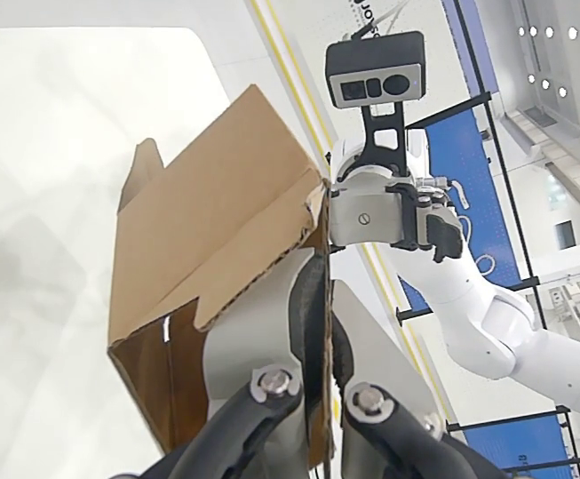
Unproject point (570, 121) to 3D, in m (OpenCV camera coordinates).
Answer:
(4.471, -1.912, 6.550)

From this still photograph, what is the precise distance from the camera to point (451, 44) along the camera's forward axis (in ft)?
8.980

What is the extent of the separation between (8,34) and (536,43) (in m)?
8.011

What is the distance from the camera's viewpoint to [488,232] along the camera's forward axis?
3.092 m

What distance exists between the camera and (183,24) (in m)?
1.984

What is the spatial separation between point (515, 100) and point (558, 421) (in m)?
5.654

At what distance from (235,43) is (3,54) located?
2284 mm

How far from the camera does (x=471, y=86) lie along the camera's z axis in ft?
9.709

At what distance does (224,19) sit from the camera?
2412 mm

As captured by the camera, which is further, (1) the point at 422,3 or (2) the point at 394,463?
(1) the point at 422,3

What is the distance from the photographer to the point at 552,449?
10.178ft

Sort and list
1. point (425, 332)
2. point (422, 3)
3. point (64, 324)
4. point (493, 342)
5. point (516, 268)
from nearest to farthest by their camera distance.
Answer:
point (64, 324)
point (493, 342)
point (422, 3)
point (516, 268)
point (425, 332)

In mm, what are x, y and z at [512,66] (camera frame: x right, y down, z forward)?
(3583, -2812, 6819)

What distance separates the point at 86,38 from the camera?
46.0 cm

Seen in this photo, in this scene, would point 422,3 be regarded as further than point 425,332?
No

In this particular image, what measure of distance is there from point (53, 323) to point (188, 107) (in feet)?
1.190

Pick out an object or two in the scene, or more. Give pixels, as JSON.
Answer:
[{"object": "carton", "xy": [212, 219]}]

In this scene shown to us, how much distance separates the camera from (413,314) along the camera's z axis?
3.576 meters
